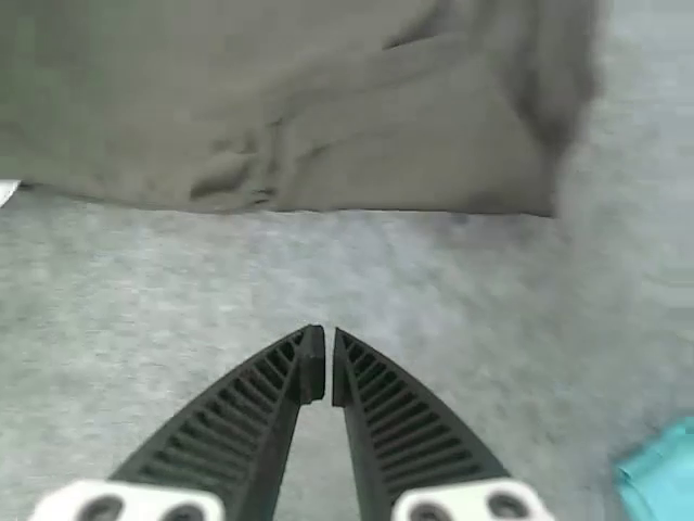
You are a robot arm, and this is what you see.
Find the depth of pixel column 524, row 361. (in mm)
254 millimeters
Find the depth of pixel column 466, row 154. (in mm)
252 millimeters
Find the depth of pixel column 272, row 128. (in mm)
243 millimeters
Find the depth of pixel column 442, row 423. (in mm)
95 millimeters
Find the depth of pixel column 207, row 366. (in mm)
240 millimeters
